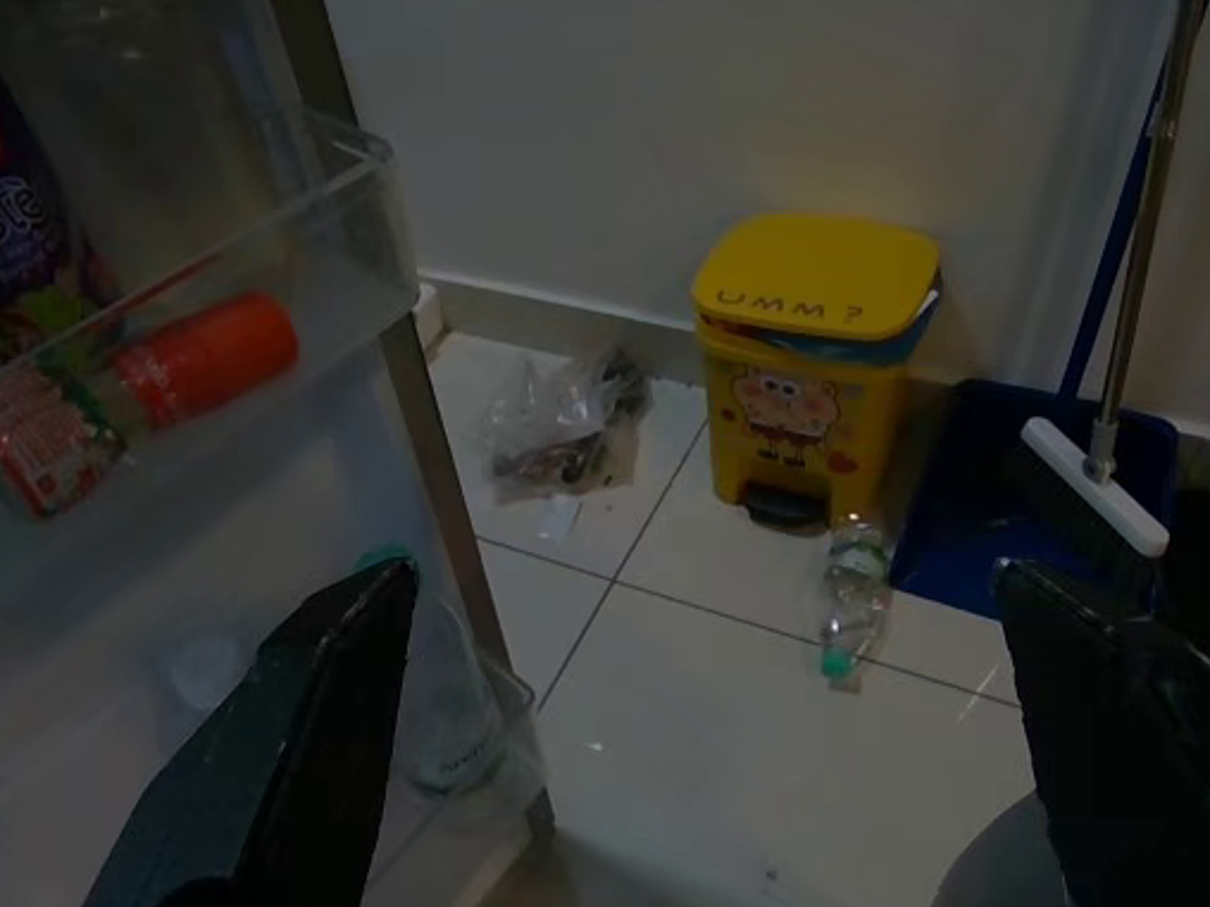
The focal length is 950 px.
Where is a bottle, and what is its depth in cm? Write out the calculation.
Pixel: (858, 553)
Endpoints: (828, 601), (888, 604)
Size in the image = √((888 - 828)² + (604 - 601)²) = 60 px
True size ≈ 6.4 cm
Depth = focal length × true size / size in the image = 950 × 6.4 / 60 = 101.3 cm
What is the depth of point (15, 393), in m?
0.233
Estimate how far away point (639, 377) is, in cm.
128.1
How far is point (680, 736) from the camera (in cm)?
94.2
